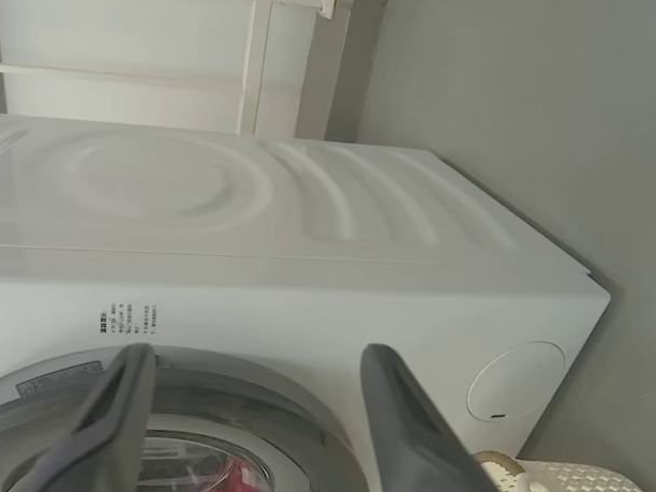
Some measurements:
1. Would you say pixel (273, 408) or pixel (340, 125) is farther from the camera?
pixel (340, 125)
2. please estimate depth for pixel (263, 296)
42.7 centimetres
3. What's the camera depth reading for pixel (566, 115)?
66.2 centimetres
4. At what distance from the camera does pixel (574, 164) appear?
64.5 centimetres
